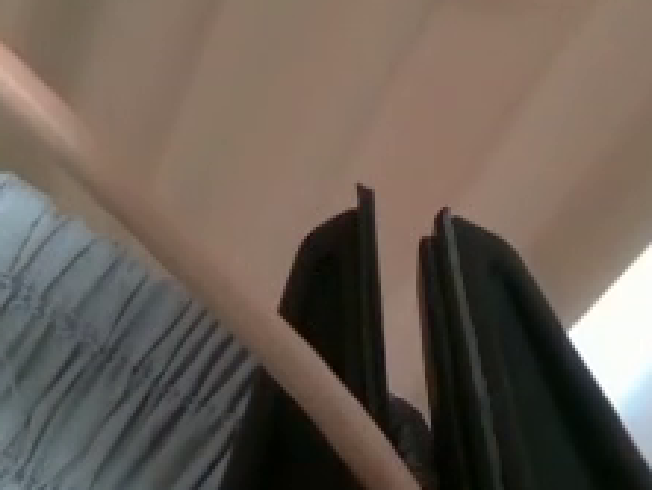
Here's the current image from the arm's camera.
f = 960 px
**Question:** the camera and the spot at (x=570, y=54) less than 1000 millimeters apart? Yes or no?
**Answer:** Yes

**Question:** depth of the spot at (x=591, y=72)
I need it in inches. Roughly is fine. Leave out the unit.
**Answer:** 32

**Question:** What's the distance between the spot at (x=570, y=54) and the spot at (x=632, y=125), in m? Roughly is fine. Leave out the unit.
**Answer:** 0.10

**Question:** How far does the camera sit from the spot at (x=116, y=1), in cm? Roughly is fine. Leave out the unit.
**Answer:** 68

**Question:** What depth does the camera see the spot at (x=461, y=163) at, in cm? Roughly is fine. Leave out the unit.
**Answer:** 88

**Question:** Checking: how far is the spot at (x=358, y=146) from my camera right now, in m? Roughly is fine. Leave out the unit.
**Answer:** 0.84

